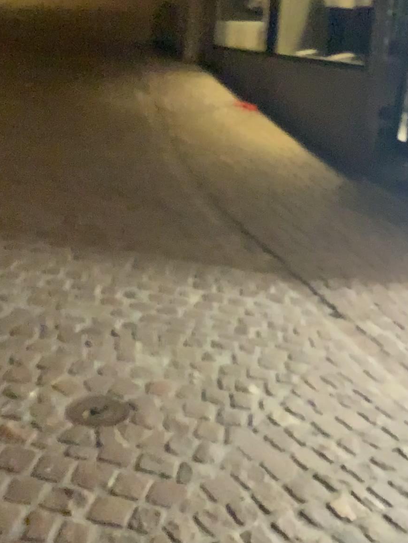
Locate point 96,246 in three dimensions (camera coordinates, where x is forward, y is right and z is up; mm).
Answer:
(3635, -513, 121)

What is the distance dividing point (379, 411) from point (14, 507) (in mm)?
1299

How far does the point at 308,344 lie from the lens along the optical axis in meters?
2.98

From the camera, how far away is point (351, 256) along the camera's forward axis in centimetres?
396

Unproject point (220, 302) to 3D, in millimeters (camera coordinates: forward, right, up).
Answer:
(3244, 69, -133)

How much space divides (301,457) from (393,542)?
1.27 ft

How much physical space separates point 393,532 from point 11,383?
1.21m

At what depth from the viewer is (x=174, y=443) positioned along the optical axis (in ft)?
7.22

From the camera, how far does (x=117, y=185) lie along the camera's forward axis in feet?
15.0

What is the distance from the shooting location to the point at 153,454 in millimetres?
2134

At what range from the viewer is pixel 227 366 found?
2.71 meters

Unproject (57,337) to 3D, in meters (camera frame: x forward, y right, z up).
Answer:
(2.70, -0.52, -0.24)

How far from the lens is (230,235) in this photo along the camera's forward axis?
408 cm

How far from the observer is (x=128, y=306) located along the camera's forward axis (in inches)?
120

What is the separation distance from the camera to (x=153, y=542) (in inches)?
70.9
